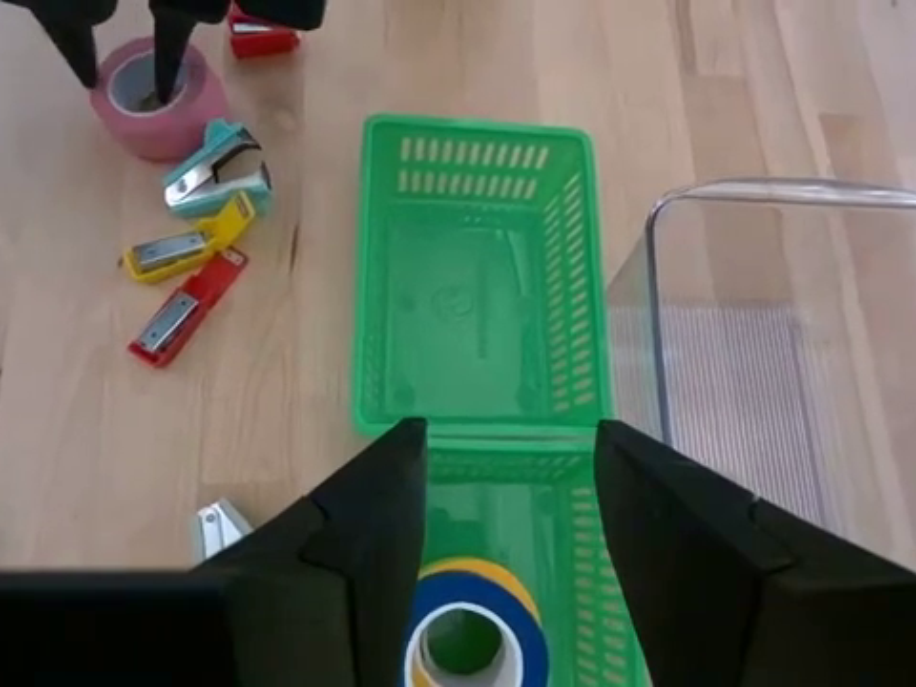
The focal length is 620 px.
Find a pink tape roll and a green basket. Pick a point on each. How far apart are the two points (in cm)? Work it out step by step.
Pink tape roll: pixel (159, 132), depth ≈ 31.1 cm
Green basket: pixel (481, 313), depth ≈ 33.5 cm
Difference across the image ≈ 18.8 cm
Depth difference = 33.5 - 31.1 = 2.4 cm
Straight-line distance = sqrt(difference across the image^2 + depth difference^2) = sqrt(18.8^2 + 2.4^2) = 19.0 cm
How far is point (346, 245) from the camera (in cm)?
33.5
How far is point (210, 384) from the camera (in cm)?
30.7
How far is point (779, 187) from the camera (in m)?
0.333
